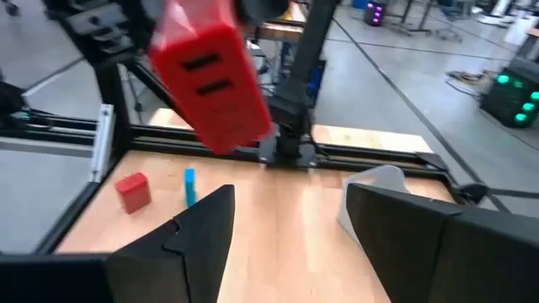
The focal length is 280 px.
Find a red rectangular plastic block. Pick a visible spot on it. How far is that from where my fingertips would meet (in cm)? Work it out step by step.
Where the fingertips would meet: at (294, 197), depth: about 10.9 cm
Red rectangular plastic block: at (199, 55), depth: about 7.8 cm
Ahead = object depth - fingertip depth = 7.8 - 10.9 = -3.1 cm
Right of the fingertips: about -3.0 cm
Down from the fingertips: about -4.5 cm
Distance = sqrt(ahead^2 + right^2 + down^2) = sqrt((-3.1)^2 + (-3.0)^2 + (-4.5)^2) = 6.2 cm
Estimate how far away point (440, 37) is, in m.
5.144
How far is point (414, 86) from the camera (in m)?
3.509
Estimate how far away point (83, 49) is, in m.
0.181
